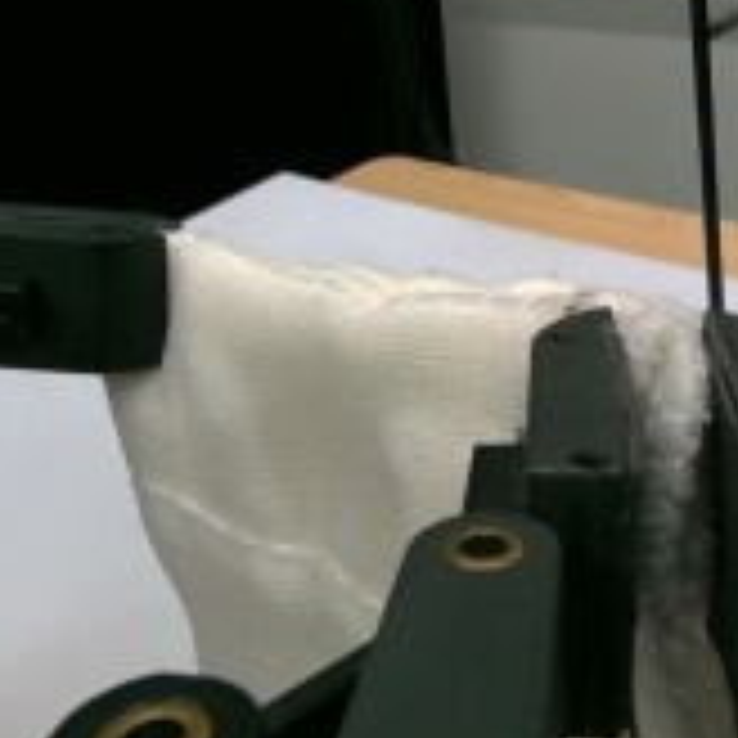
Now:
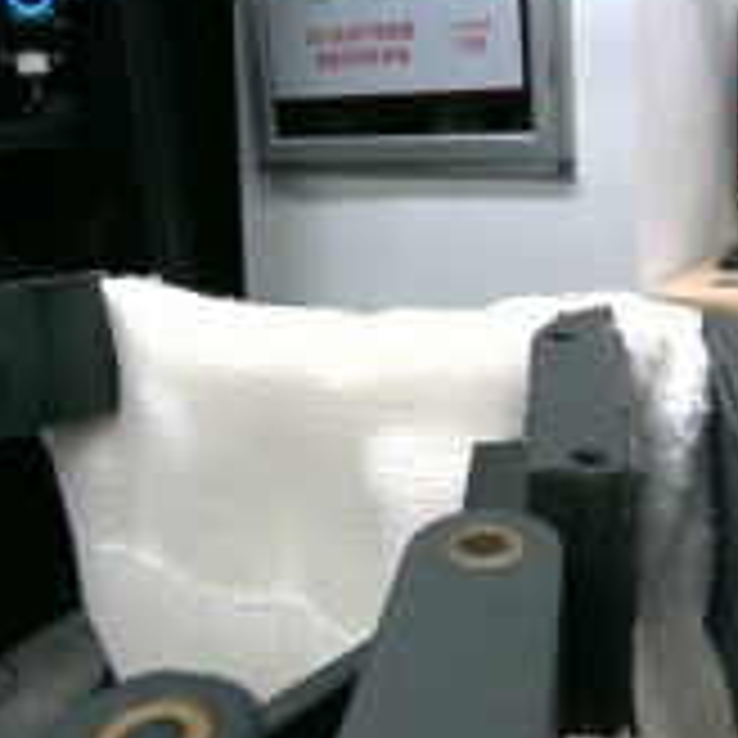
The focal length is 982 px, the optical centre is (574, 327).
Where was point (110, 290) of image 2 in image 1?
moved
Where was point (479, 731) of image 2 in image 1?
on the gripper
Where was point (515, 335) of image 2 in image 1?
moved
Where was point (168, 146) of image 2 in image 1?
out of view
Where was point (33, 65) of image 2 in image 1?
out of view
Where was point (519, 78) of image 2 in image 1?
out of view
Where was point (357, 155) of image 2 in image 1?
out of view
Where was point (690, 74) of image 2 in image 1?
out of view
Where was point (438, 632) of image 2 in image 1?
on the gripper
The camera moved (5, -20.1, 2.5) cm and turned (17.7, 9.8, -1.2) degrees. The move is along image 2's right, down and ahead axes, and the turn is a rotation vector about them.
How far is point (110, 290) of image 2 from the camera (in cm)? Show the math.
Same point in image 1: it moved, so can't triangulate
Depth ≈ 16.6 cm
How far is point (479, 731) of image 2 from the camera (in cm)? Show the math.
Same point in image 1: it moves with the camera, so can't triangulate
Depth ≈ 5.1 cm
